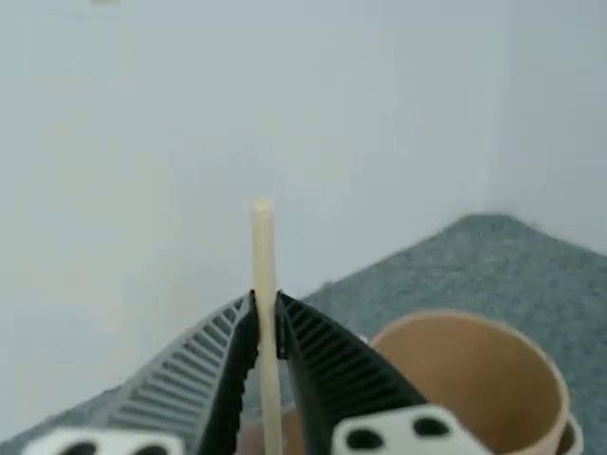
In camera coordinates, the point at [495, 74] has a depth of 0.64 m.
Along the camera's viewing axis, the point at [60, 121] is 0.34 m out.
The point at [393, 107] lies at roughly 0.54 m from the camera.
The segment joining the point at [335, 34] and the point at [60, 121] has a length of 0.28 m.
